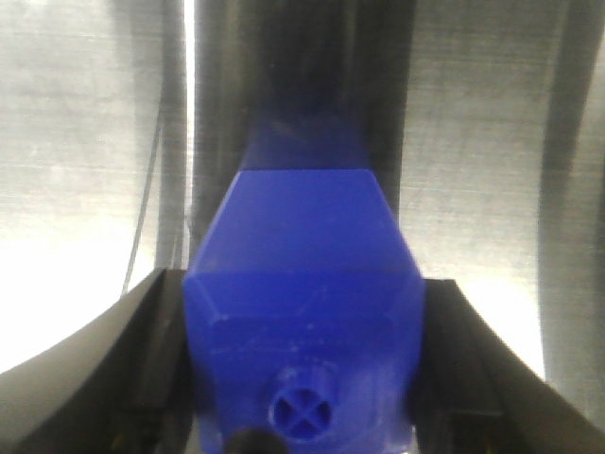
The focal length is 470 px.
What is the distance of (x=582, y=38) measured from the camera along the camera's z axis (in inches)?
5.64

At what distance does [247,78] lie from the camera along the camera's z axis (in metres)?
0.144

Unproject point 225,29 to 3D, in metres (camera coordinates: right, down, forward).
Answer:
(-0.019, -0.053, 0.140)

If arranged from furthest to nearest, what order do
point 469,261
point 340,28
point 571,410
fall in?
point 469,261
point 340,28
point 571,410

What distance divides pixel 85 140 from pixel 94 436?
11.4 cm

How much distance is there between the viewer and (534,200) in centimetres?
16.5

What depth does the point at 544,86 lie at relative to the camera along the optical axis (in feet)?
0.498

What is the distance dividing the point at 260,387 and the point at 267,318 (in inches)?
0.56

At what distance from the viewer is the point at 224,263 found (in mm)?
90

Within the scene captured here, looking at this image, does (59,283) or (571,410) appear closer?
(571,410)

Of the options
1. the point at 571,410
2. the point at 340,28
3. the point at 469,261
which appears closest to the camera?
the point at 571,410

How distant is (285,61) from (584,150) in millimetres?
105

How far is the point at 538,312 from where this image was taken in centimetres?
17.2

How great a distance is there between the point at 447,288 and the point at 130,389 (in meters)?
0.068

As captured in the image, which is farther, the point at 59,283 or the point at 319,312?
the point at 59,283

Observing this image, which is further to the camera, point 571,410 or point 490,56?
point 490,56

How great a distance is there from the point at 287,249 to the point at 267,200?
33mm

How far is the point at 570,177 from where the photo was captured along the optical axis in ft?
0.533

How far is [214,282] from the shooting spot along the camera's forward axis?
0.282ft

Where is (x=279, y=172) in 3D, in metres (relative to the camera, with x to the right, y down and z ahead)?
(-0.003, -0.011, 0.150)

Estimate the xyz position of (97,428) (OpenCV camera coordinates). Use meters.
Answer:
(-0.029, 0.034, 0.071)

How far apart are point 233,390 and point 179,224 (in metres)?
0.085

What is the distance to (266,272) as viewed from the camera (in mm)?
87
